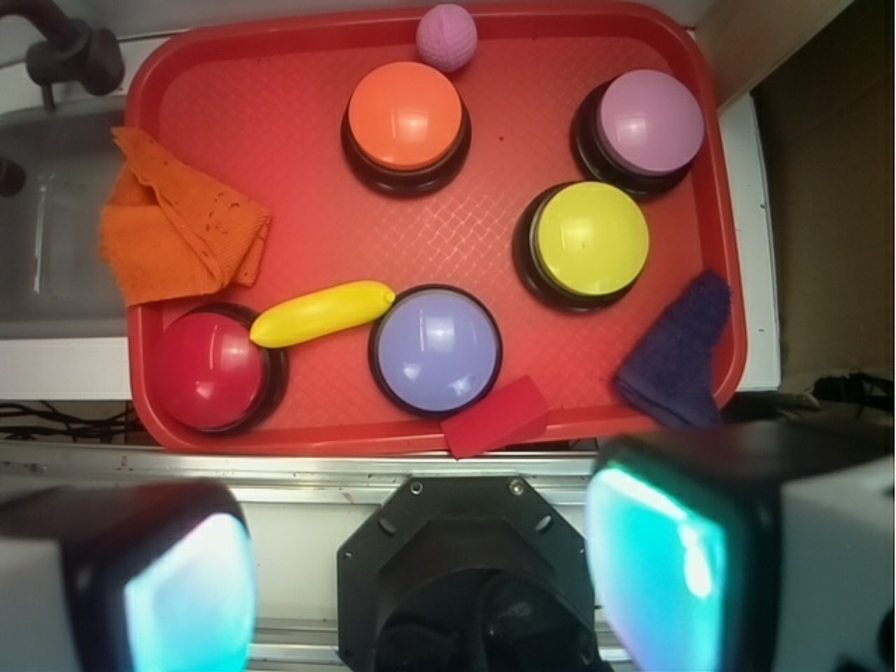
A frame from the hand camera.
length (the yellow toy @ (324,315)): 9.0 cm
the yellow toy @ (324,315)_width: 2.9 cm
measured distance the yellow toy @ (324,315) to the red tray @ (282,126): 14.3 cm
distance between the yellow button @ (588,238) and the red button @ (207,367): 24.5 cm
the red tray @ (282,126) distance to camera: 31.7 cm
